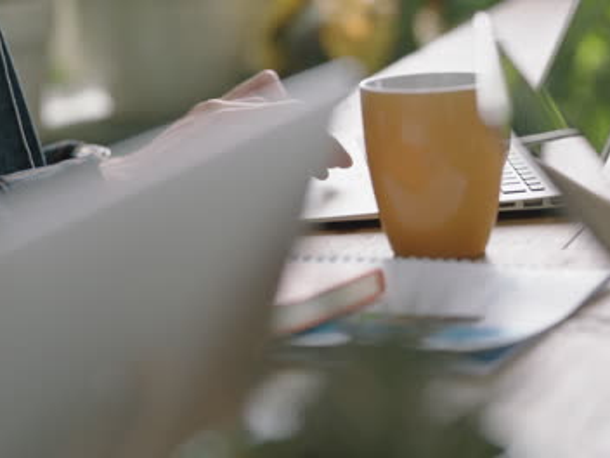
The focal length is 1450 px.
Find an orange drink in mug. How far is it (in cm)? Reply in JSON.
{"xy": [432, 163], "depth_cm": 84.7}
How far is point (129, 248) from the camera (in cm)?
51.8
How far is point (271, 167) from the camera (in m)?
0.55
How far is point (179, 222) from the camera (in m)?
0.53
